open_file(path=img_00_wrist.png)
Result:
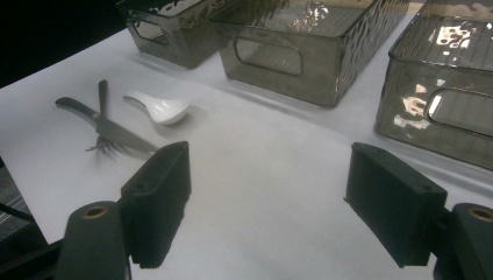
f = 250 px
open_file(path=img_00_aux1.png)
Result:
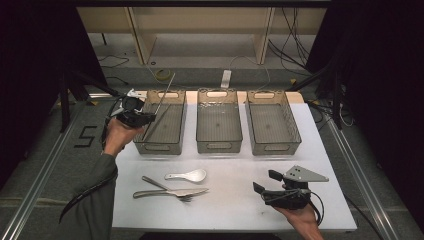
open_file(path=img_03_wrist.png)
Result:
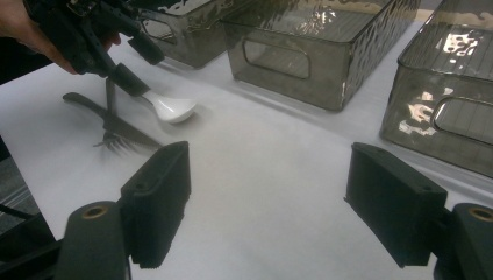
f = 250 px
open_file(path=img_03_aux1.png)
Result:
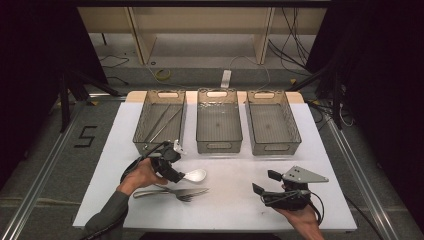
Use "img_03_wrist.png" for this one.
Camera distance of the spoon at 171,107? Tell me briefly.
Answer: Roughly 29.1cm from the viewpoint.
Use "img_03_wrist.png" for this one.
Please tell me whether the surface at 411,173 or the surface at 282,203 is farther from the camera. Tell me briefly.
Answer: It's the surface at 282,203.
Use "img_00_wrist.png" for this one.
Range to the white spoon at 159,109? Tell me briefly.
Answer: The white spoon at 159,109 sits about 29.3cm away.
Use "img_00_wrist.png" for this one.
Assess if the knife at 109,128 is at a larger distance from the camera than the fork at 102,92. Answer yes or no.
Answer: No
